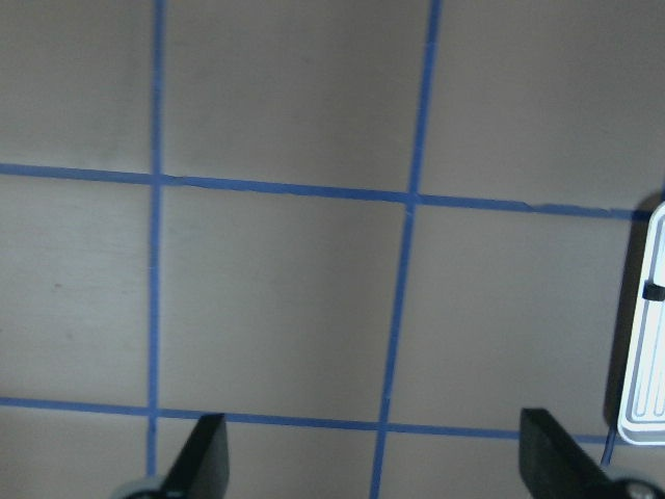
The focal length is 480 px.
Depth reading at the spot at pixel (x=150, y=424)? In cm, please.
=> around 50.2 cm
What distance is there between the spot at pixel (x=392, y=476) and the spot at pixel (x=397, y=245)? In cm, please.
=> around 25.4 cm
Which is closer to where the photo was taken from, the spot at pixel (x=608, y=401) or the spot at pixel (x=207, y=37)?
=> the spot at pixel (x=207, y=37)
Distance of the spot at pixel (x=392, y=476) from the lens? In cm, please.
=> around 51.6 cm
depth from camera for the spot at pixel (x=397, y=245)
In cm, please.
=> around 46.1 cm
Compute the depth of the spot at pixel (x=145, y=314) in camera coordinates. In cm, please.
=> around 47.6 cm
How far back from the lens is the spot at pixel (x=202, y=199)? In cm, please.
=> around 45.1 cm
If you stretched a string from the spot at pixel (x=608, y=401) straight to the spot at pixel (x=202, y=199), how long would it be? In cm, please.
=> around 46.0 cm
